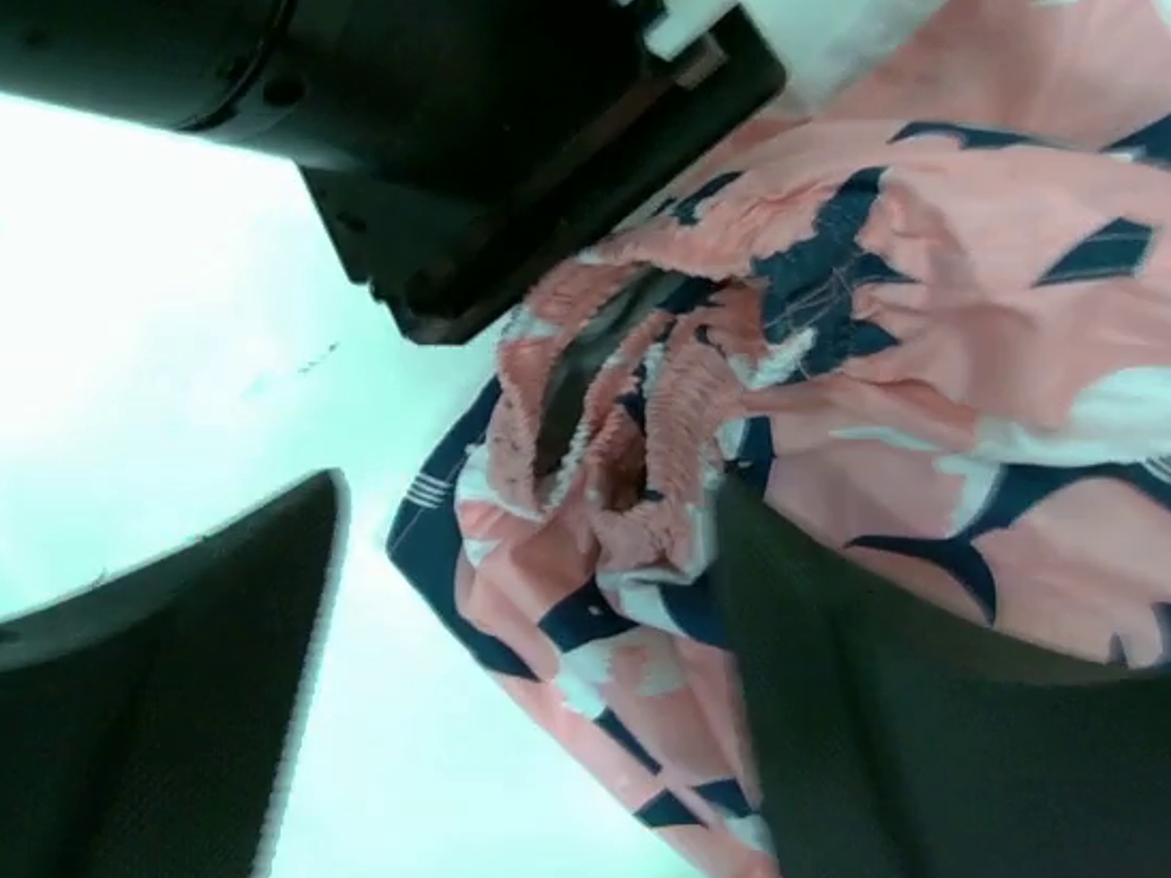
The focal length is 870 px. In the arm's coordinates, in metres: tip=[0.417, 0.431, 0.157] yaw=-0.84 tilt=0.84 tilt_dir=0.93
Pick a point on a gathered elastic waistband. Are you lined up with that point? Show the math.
Gathered elastic waistband: pixel (591, 410)
Where the gripper would land if it went straight down: (609, 452)
Offset right in the picture: about -0.005 m
Offset up in the picture: about 0.012 m
Picture right, in the arm's axes = (cos(yaw), sin(yaw)) = (cos(-0.84), sin(-0.84)) = (0.667, -0.745)
Picture up, in the arm's axes = (-sin(yaw), cos(yaw)) = (0.745, 0.667)
Move = offset right * picture right + offset up * picture up = -0.005 * (0.667, -0.745) + 0.012 * (0.745, 0.667) = (0.006, 0.012) m
Target = tip + move = (0.417, 0.431) + (0.006, 0.012) = (0.423, 0.443) m
Length of the move = sqrt(0.006^2 + 0.012^2) = 0.013 m
Lined up (within 0.02 m)? 0.013 < 0.02, so yes
